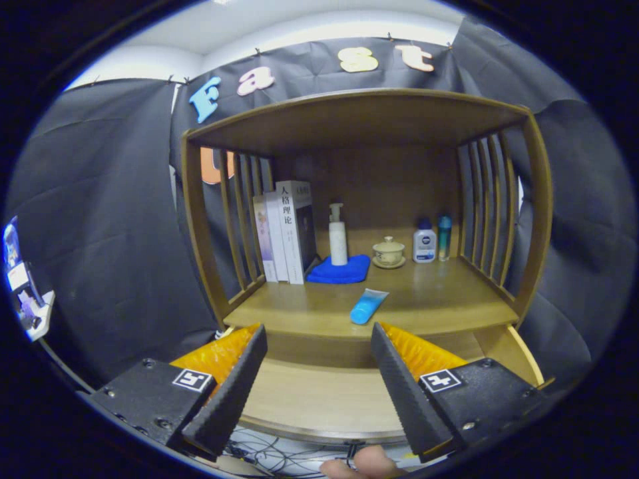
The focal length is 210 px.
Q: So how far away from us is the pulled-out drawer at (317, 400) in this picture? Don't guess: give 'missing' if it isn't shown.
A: About 0.250 metres
